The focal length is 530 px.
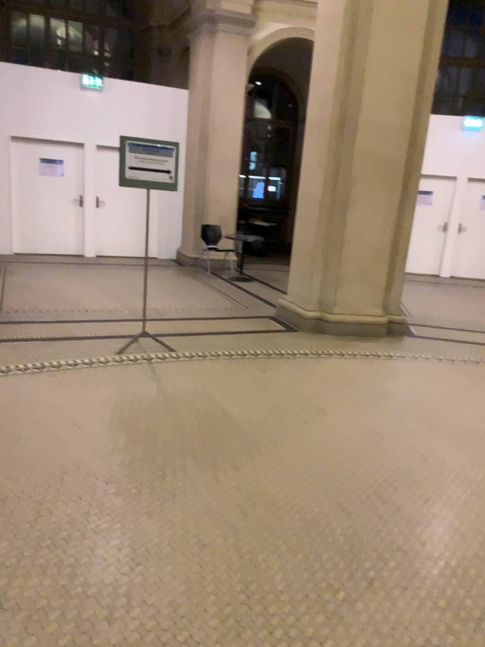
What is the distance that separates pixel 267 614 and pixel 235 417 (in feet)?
5.51

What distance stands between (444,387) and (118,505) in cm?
304

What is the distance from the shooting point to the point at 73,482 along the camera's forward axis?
2.69 m

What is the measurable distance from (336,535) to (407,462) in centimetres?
91

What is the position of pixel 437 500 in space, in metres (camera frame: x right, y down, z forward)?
(1.02, 0.96, 2.78)

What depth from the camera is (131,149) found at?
14.5 ft

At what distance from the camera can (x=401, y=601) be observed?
6.75 feet

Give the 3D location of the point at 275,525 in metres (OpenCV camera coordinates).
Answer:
(0.16, 0.96, 2.46)

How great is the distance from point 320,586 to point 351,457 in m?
1.12

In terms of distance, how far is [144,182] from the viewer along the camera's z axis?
4.48 m

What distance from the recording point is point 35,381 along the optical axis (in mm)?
3936

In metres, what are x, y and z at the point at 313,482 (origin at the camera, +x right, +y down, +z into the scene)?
(0.38, 0.89, 2.84)

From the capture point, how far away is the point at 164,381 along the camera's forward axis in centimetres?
414

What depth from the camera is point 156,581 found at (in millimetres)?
2061

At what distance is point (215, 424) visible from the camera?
343 cm

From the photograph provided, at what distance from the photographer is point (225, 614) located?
1.94 meters

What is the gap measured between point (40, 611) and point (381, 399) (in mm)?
2880

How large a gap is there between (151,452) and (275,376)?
164 centimetres

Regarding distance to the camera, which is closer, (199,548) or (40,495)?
(199,548)
